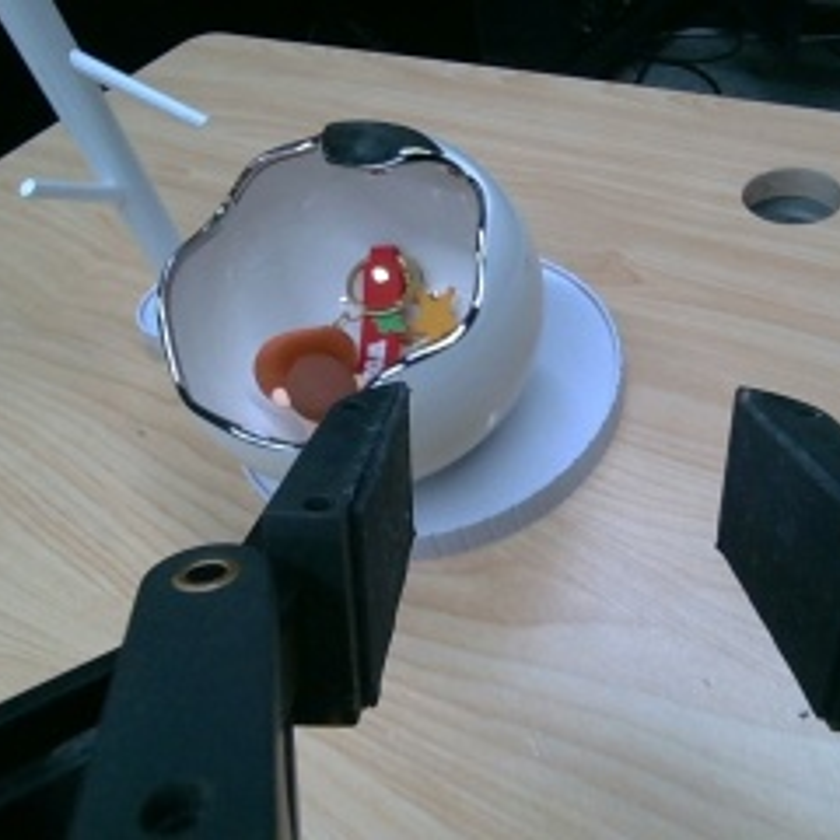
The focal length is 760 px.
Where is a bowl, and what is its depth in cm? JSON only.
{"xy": [355, 278], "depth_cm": 32.4}
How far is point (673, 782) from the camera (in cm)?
21.9
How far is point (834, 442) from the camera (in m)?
0.088
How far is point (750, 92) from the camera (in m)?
1.625
